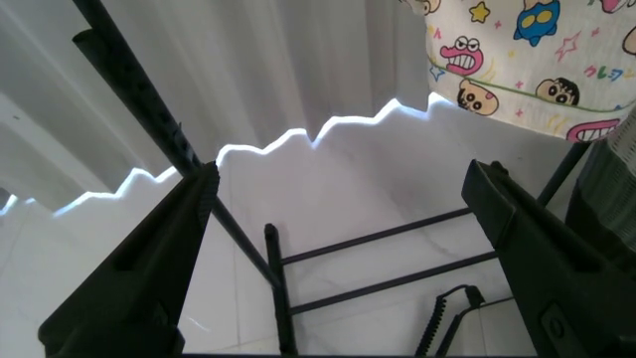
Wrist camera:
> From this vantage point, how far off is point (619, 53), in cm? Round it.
Roughly 31 cm from the viewpoint.
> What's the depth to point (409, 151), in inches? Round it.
I'd say 42 in.
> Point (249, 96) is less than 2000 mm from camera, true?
yes
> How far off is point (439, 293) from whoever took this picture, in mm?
I'd estimate 797 mm.
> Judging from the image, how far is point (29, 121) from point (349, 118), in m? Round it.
About 0.98 m apart.
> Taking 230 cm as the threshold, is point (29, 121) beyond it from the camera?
no
